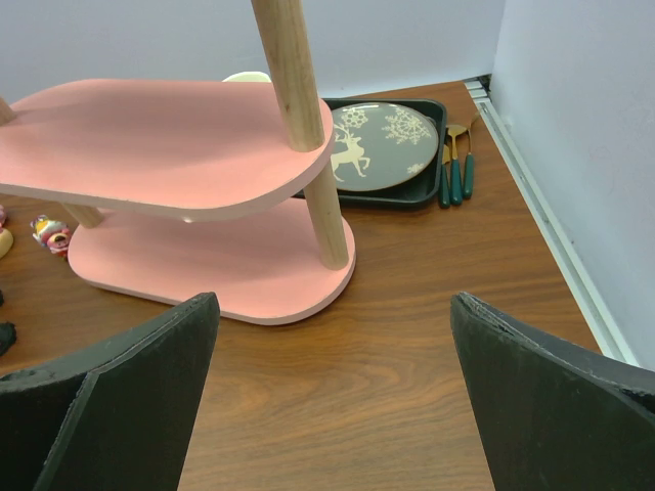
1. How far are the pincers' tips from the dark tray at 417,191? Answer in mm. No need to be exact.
That's about 416mm.
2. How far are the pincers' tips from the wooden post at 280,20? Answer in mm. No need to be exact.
That's about 188mm.
